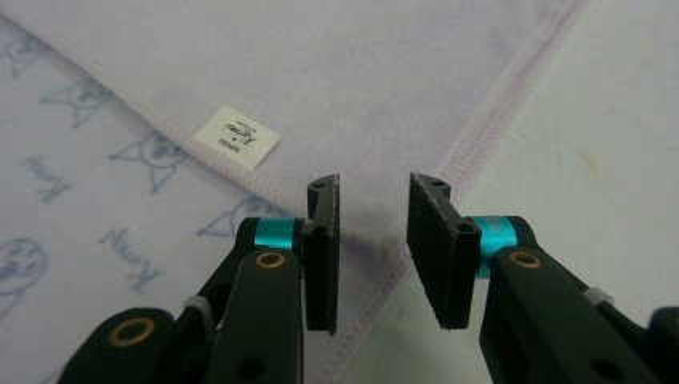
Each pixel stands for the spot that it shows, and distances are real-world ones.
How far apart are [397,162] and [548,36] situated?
11.5cm

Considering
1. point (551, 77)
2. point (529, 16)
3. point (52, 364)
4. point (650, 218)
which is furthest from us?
point (529, 16)

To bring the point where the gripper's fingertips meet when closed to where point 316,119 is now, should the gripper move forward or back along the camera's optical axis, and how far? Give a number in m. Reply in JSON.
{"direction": "forward", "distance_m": 0.038}

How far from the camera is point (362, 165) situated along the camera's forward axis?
5.42 inches

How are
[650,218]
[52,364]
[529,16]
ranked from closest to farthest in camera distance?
1. [52,364]
2. [650,218]
3. [529,16]

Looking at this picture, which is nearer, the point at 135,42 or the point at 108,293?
the point at 108,293

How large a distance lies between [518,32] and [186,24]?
0.17 metres

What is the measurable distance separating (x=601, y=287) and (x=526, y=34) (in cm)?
13.0

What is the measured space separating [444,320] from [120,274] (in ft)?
0.34

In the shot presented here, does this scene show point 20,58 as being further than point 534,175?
Yes

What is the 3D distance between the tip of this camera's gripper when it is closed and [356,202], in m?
0.02

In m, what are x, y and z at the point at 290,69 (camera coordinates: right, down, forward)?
(-0.023, -0.058, 0.166)

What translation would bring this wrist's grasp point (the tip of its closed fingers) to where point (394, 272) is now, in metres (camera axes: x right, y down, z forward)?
(0.010, 0.020, 0.003)

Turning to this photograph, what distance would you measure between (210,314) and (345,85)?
0.12 meters

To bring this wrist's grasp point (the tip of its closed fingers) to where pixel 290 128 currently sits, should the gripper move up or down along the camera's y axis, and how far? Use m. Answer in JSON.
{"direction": "up", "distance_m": 0.033}

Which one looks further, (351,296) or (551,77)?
(551,77)

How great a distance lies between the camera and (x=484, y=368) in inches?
3.98

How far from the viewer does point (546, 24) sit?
18.2 centimetres

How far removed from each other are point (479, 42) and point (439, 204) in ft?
0.43

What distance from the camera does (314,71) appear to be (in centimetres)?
16.5

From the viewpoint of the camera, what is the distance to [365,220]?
0.12 m

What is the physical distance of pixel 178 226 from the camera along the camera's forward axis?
125 mm

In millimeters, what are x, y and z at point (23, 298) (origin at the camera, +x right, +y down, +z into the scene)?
(-102, 35, 112)

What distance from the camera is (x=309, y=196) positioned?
0.09m

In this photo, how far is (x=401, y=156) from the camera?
140 mm

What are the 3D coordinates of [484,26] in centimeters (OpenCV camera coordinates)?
(7.6, -8.7, 18.1)

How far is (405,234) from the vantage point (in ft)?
0.40
